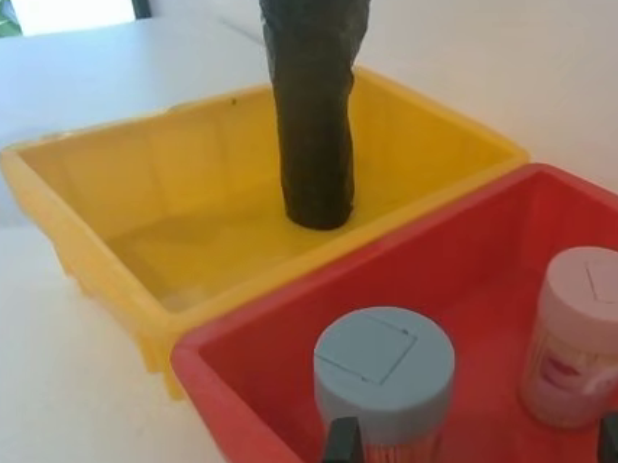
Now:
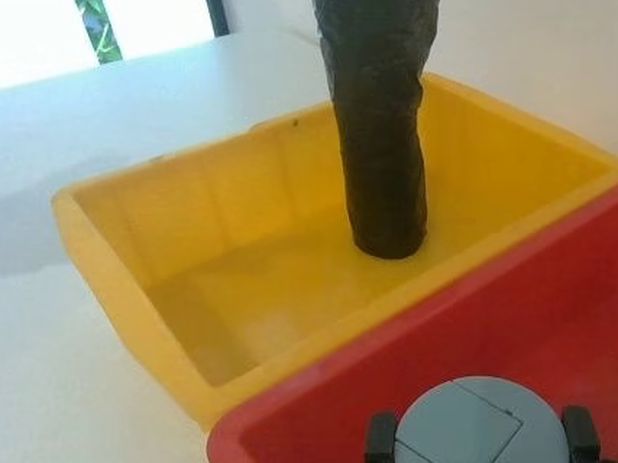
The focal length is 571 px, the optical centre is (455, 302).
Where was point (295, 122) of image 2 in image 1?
[233, 101]
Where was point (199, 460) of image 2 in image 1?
[145, 396]
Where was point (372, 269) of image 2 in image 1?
[304, 235]
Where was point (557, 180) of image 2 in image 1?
[470, 164]
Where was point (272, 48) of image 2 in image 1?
[199, 34]
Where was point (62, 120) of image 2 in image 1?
out of view
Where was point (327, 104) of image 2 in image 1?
[266, 86]
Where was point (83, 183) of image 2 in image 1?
[29, 142]
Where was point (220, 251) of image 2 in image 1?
[157, 218]
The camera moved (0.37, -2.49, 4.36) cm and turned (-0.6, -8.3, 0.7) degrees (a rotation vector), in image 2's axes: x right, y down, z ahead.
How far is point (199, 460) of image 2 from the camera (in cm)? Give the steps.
In image 1: (145, 396)
Lens distortion: small
With the camera's turn undone = (145, 396) rotated by (0.6, 8.3, -0.7) degrees = (246, 387)
Shift in y = 387 − 460 = -73 px
Pixels from centre = 387 − 302 = 85 px
Depth = (focal length × move down − pixels from centre × move ahead) / shift = (571 × (-2.49) − 85 × 4.36) / (-73) = (-1421.79 − 370.6) / (-73) = -1792.39 / (-73) = 24.6 cm
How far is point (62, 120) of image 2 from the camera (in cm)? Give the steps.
In image 1: out of view, so can't triangulate
Estimated depth ≈ 48.6 cm
